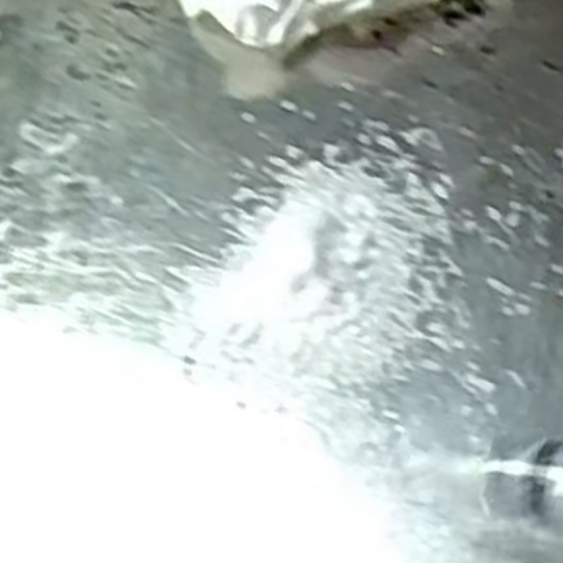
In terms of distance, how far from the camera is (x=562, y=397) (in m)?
0.28

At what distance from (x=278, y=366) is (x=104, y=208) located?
0.07 m

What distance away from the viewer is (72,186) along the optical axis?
1.086 ft

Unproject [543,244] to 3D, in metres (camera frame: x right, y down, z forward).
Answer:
(0.068, -0.010, 0.307)

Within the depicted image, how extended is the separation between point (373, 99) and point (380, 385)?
8.7 centimetres

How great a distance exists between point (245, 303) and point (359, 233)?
3.5 cm

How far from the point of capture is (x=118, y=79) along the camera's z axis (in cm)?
34.6

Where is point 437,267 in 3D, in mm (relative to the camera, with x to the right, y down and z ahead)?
(40, -4, 306)

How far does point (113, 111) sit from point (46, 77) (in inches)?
0.92

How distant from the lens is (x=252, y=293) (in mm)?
307

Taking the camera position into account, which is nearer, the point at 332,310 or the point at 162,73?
the point at 332,310

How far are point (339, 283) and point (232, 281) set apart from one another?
0.03 m

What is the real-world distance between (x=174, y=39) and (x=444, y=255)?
4.19 inches

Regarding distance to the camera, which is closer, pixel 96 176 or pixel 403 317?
pixel 403 317

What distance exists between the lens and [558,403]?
283 mm

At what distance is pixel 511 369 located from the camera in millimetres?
290

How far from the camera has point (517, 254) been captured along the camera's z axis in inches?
12.04

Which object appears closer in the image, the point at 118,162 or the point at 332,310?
the point at 332,310

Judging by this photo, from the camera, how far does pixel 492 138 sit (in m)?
0.32

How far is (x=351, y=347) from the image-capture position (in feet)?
0.97

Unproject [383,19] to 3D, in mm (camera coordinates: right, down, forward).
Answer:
(29, -75, 343)
